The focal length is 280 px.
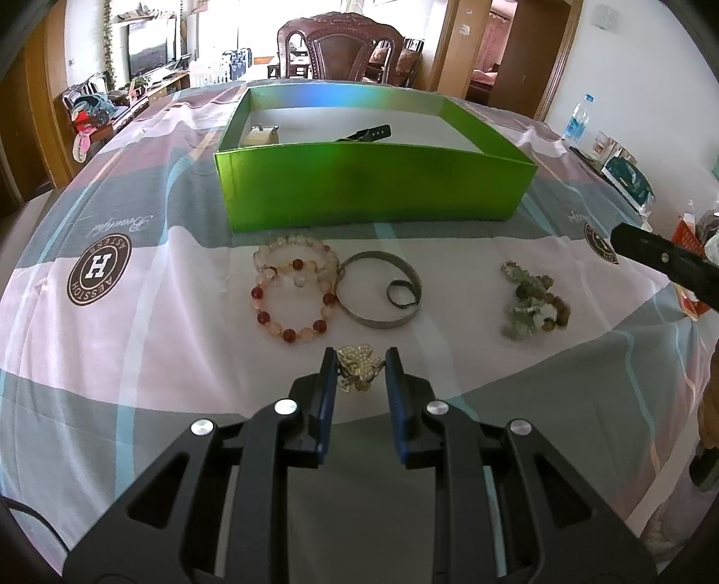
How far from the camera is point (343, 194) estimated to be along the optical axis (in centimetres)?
19.6

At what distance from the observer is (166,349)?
137mm

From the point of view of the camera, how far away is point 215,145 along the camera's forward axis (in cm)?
29.8

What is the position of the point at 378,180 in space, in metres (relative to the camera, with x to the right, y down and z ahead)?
(0.014, -0.076, 0.192)

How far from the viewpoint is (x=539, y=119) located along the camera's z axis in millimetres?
939

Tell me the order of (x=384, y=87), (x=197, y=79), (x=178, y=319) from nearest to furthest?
1. (x=178, y=319)
2. (x=384, y=87)
3. (x=197, y=79)

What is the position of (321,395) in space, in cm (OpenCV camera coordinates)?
(-1.3, 3.7, 8.6)

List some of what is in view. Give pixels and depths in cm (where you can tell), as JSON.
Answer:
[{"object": "dark strap", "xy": [369, 134], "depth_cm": 30.3}, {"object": "green box", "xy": [373, 189], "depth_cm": 19.8}, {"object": "beaded bracelets", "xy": [295, 288]}, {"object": "small ring", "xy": [401, 294]}, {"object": "gold pearl brooch", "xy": [356, 366], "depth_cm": 11.8}, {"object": "tablecloth", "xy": [135, 342], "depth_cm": 13.4}]

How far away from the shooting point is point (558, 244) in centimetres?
25.7

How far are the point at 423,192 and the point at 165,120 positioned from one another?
1.682 ft

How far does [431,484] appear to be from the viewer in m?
0.112

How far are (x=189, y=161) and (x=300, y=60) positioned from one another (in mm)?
3702

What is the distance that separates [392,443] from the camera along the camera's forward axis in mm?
126

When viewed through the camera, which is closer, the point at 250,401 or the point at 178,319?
the point at 250,401

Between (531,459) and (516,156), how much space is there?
28.1 cm

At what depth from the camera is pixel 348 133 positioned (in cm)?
32.5

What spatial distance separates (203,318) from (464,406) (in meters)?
0.166

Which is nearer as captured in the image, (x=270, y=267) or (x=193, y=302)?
(x=193, y=302)
